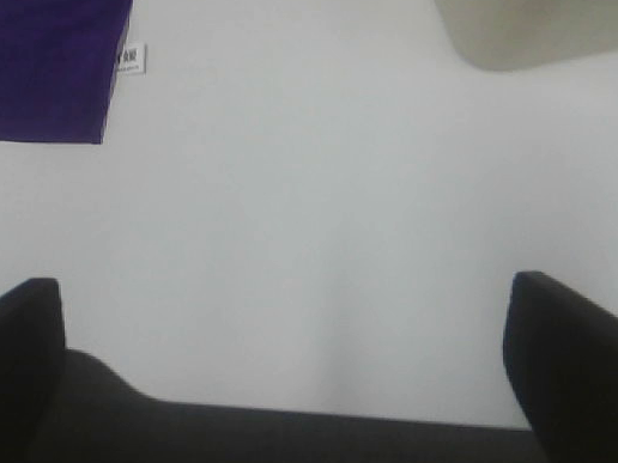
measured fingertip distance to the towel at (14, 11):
36.9 cm
